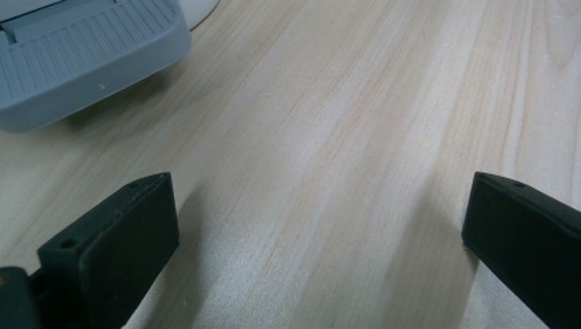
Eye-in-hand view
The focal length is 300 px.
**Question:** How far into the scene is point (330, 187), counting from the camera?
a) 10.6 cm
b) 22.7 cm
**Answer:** a) 10.6 cm

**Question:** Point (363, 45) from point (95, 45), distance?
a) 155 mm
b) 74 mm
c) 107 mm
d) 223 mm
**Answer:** c) 107 mm

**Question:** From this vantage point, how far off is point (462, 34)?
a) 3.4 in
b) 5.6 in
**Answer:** b) 5.6 in

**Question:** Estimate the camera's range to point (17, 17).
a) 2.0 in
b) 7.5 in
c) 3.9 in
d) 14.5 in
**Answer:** c) 3.9 in

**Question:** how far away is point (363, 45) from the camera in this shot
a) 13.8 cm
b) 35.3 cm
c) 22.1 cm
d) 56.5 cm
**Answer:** a) 13.8 cm

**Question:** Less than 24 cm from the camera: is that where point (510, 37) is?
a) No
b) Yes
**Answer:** b) Yes

